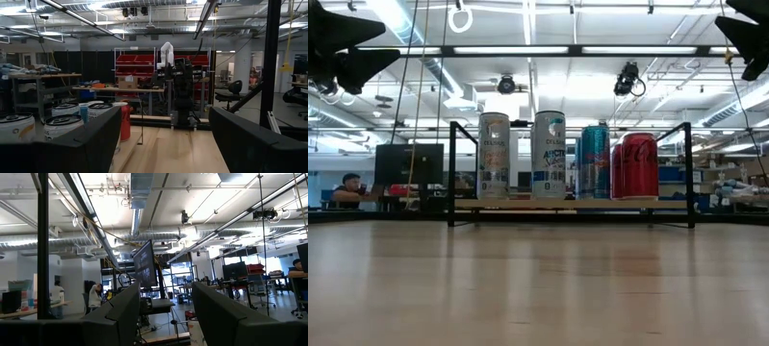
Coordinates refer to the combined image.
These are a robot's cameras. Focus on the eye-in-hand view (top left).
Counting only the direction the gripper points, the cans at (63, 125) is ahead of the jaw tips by 0.10 metres.
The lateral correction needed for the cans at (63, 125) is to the left.
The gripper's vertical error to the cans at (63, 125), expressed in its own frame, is 0.08 metres down.
